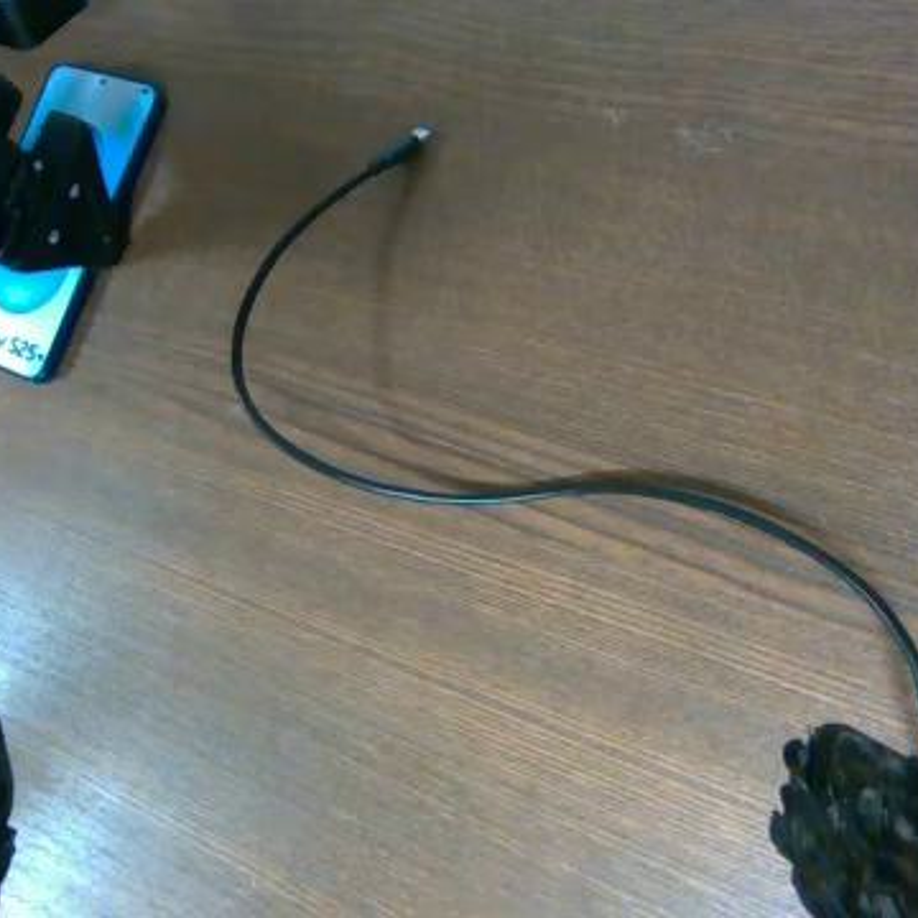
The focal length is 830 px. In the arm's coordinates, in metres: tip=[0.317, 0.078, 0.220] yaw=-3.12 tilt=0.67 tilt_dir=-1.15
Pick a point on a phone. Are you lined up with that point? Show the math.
Phone: at (14, 317)
Spot straight below the gripper: (592, 653)
Offset right in the image ≈ -0.277 m
Offset up in the image ≈ 0.157 m
Image right, in the arm's axes = (cos(yaw), sin(yaw)) = (cos(-3.12), sin(-3.12)) = (-1.000, -0.022)
Image up, in the arm's axes = (-sin(yaw), cos(yaw)) = (0.022, -1.000)
Move = offset right × image right + offset up × image up = -0.277 × (-1.000, -0.022) + 0.157 × (0.022, -1.000) = (0.280, -0.151) m
New position = tip + move = (0.317, 0.078) + (0.280, -0.151) = (0.597, -0.073) m
Distance to move = √(0.280² + (-0.151)²) = 0.318 m
Lined up (within 0.02 m)? 0.318 ≥ 0.02, so no
